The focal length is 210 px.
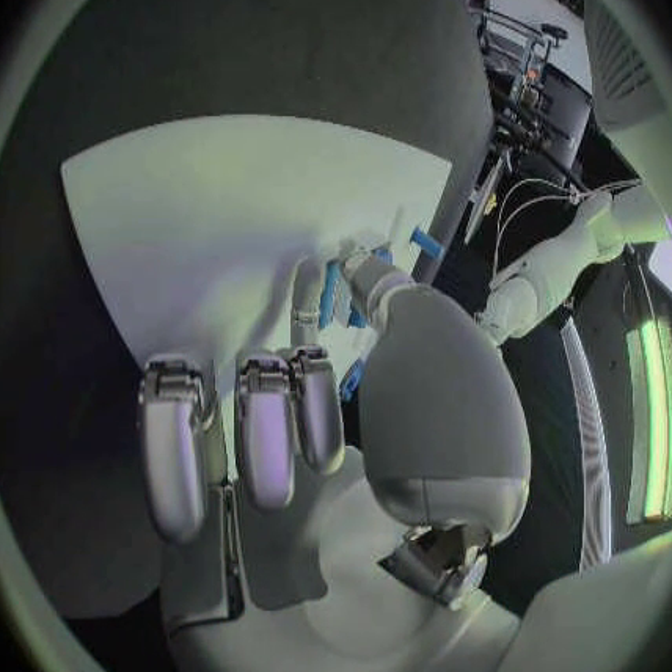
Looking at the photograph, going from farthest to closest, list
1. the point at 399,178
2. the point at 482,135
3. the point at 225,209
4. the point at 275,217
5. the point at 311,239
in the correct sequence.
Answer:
the point at 482,135
the point at 399,178
the point at 311,239
the point at 275,217
the point at 225,209

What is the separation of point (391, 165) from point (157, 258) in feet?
0.567

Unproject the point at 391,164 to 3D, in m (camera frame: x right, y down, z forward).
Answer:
(0.046, -0.115, 0.152)

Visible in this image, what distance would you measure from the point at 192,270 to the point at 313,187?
0.240 ft

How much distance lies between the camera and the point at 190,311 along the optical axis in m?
0.089

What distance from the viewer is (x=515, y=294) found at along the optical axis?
304 mm

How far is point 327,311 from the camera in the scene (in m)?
0.170

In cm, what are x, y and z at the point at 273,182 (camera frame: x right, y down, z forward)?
(-3.0, -5.9, 9.0)

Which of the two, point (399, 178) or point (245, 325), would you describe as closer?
point (245, 325)

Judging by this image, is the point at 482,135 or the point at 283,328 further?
the point at 482,135

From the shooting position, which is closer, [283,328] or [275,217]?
[275,217]

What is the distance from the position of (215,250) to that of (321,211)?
6.7 centimetres

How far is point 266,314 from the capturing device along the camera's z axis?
0.134 meters

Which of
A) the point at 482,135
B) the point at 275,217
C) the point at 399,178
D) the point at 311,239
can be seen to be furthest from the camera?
the point at 482,135

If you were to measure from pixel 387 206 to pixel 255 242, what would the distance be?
13.3 cm

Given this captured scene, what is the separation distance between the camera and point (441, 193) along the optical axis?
292 mm

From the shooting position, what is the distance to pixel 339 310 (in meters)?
0.184

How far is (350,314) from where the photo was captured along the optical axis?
0.629ft

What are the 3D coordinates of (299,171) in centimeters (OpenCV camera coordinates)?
(-1.9, -6.8, 9.7)

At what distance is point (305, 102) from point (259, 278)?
7.9 cm

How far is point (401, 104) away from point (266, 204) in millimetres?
127

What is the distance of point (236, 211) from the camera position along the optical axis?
0.273 ft

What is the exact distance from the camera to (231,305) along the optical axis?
10.8cm
